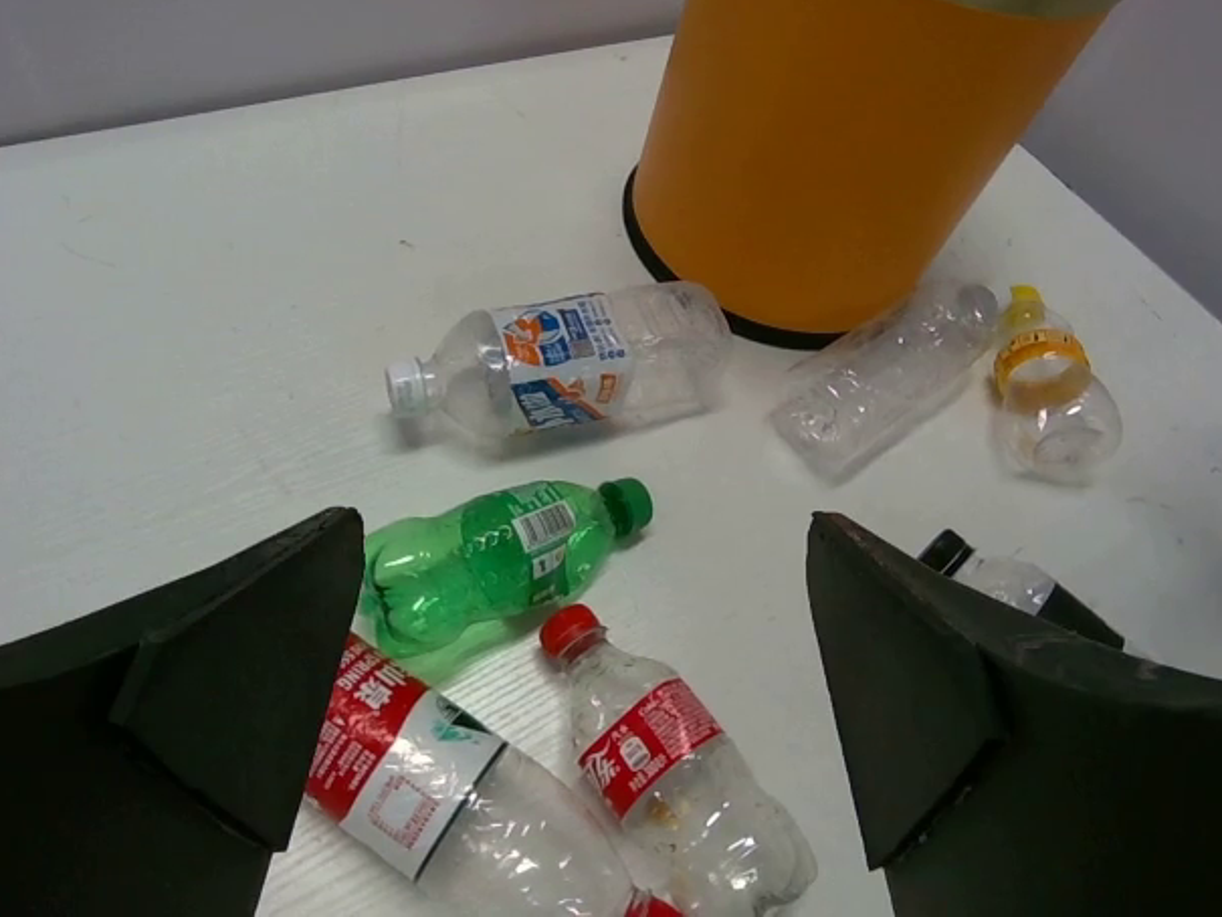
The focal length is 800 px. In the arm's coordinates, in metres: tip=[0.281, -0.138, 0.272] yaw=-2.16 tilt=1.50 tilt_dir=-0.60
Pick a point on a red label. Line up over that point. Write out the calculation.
Red label: at (667, 726)
Spot straight below the gripper: (490, 772)
Gap right in the picture ~ 0.074 m
Gap up in the picture ~ 0.023 m
Picture right, in the arm's axes = (cos(yaw), sin(yaw)) = (cos(-2.16), sin(-2.16)) = (-0.556, -0.831)
Picture up, in the arm's axes = (-sin(yaw), cos(yaw)) = (0.831, -0.556)
Move = gap right * picture right + gap up * picture up = 0.074 * (-0.556, -0.831) + 0.023 * (0.831, -0.556) = (-0.022, -0.074) m
Target = tip + move = (0.281, -0.138) + (-0.022, -0.074) = (0.259, -0.212) m
Length of the move = sqrt((-0.022)**2 + (-0.074)**2) = 0.077 m
Lined up already (within 0.02 m)? 0.077 >= 0.02, so no
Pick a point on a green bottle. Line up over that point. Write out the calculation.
Green bottle: at (514, 552)
Spot straight below the gripper: (490, 772)
Gap right in the picture ~ 0.002 m
Gap up in the picture ~ 0.096 m
Picture right, in the arm's axes = (cos(yaw), sin(yaw)) = (cos(-2.16), sin(-2.16)) = (-0.556, -0.831)
Picture up, in the arm's axes = (-sin(yaw), cos(yaw)) = (0.831, -0.556)
Move = gap right * picture right + gap up * picture up = 0.002 * (-0.556, -0.831) + 0.096 * (0.831, -0.556) = (0.079, -0.055) m
Target = tip + move = (0.281, -0.138) + (0.079, -0.055) = (0.360, -0.193) m
Length of the move = sqrt(0.079**2 + (-0.055)**2) = 0.096 m
Lined up already (within 0.02 m)? 0.096 >= 0.02, so no
